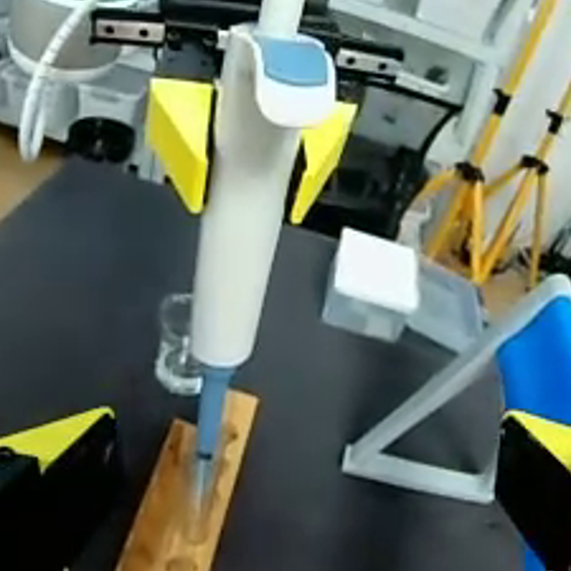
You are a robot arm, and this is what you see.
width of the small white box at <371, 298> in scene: 10.7 cm
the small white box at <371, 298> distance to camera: 62.9 cm
